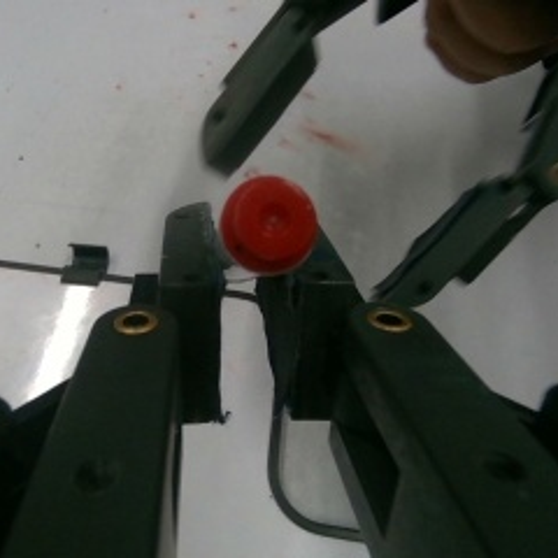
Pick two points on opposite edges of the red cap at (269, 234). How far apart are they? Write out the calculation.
Real span ≈ 1.4 cm
Edge pixels: (269, 175), (269, 273)
Apparent span = 273 − 175 = 98 px
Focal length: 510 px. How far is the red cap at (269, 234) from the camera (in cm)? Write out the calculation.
Depth = focal length × real span / apparent span = 510 × 1.4 / 98 = 7.3 cm
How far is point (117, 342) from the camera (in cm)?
6.9
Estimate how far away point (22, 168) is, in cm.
24.9
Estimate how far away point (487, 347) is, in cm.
19.7
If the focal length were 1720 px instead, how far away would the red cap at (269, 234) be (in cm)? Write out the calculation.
Depth = focal length × real span / apparent span = 1720 × 1.4 / 98 = 24.6 cm
